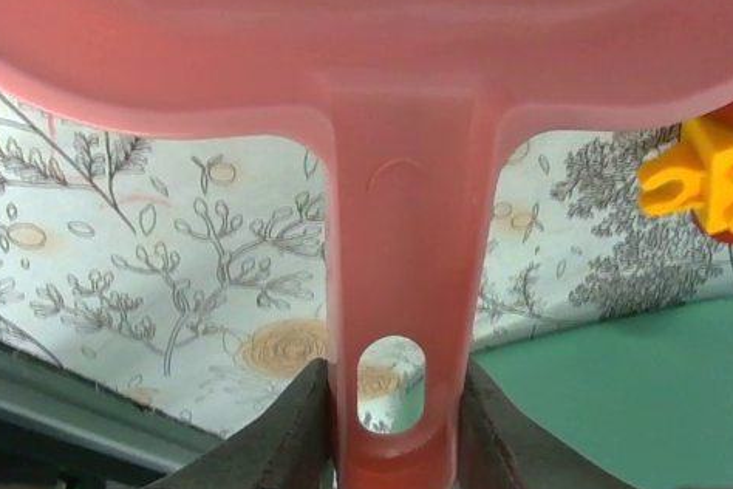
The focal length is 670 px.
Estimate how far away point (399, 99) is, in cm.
9.9
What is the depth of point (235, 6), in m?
0.104
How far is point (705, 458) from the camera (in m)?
0.219
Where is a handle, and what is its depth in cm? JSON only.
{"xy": [412, 170], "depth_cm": 10.4}
